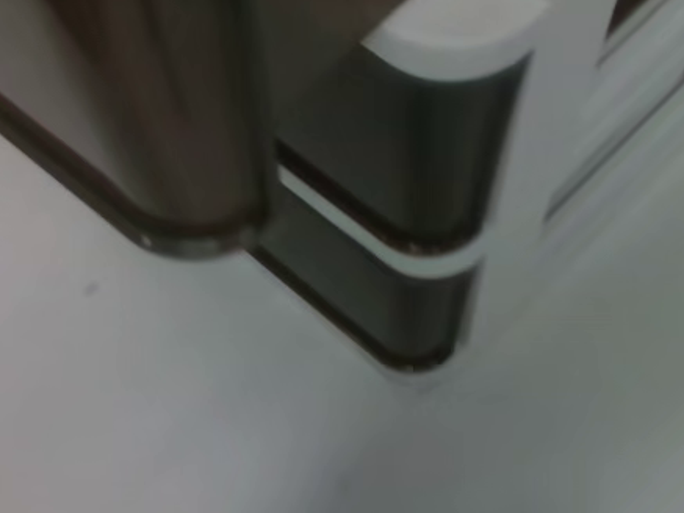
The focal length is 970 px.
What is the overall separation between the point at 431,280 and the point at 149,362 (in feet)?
0.443

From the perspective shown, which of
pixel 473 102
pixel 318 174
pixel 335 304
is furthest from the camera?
pixel 335 304

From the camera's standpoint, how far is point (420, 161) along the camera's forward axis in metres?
0.228

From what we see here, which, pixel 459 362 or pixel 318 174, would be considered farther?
pixel 459 362

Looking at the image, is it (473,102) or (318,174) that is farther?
(318,174)

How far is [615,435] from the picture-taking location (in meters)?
0.366

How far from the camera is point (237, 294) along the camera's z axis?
1.231 feet

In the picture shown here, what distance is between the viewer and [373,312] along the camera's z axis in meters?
0.324

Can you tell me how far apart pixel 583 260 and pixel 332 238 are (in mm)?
130

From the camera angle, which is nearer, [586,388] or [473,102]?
[473,102]

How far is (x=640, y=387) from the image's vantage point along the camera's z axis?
1.218ft

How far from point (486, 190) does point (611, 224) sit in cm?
16.1

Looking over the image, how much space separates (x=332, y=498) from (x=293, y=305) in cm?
7.3

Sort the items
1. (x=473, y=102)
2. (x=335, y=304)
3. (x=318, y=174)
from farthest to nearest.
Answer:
(x=335, y=304)
(x=318, y=174)
(x=473, y=102)

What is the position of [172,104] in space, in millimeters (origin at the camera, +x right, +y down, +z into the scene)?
(-24, -22, 137)

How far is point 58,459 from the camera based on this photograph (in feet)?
1.165

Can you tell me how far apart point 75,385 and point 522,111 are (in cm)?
21.7

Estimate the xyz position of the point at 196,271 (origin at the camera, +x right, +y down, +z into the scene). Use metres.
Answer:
(-0.057, 0.006, 0.376)

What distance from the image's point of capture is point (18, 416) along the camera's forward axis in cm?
35.9

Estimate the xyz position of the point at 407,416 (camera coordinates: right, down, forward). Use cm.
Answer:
(2.4, 6.0, 36.4)

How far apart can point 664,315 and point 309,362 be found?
0.446ft

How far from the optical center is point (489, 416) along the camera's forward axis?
36.6cm

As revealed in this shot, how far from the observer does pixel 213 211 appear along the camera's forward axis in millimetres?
161
